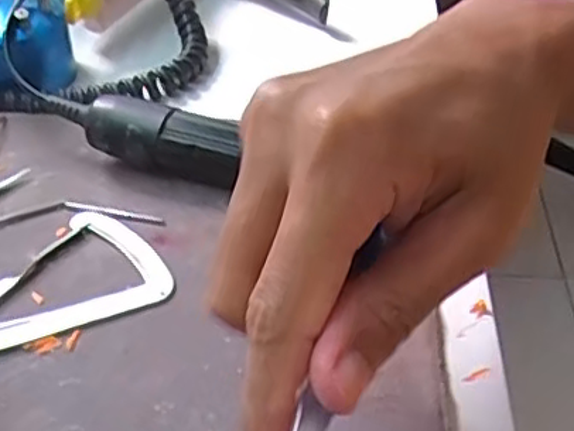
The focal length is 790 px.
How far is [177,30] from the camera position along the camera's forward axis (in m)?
0.434

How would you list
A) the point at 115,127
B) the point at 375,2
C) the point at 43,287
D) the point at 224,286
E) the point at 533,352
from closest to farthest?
the point at 224,286, the point at 43,287, the point at 115,127, the point at 375,2, the point at 533,352

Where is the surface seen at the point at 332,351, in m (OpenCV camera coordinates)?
(0.010, 0.031, 0.182)

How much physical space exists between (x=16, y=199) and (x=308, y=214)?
0.196 meters

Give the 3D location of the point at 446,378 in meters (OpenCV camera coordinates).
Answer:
(0.052, 0.053, 0.262)

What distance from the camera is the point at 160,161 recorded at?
0.336 metres

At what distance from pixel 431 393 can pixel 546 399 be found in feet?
3.117

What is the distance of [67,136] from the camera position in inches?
14.56

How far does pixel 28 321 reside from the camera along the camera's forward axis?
0.282 metres

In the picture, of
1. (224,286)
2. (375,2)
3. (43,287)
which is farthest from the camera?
(375,2)

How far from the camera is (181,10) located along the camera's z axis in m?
0.433

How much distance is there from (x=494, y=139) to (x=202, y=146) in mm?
155

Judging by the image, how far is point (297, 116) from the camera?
0.625ft

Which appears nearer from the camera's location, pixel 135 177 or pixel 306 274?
pixel 306 274

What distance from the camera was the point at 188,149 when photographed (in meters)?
0.330

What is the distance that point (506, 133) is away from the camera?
20.4cm

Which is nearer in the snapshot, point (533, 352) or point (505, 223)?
point (505, 223)

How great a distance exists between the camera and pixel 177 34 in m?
0.433

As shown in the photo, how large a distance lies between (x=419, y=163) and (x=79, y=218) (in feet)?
0.583

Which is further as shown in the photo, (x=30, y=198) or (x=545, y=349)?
(x=545, y=349)

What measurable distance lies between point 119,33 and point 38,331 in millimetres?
214

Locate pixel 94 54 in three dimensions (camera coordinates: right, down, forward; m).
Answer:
(-0.108, -0.091, 0.440)

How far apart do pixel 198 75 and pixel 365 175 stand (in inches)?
9.76
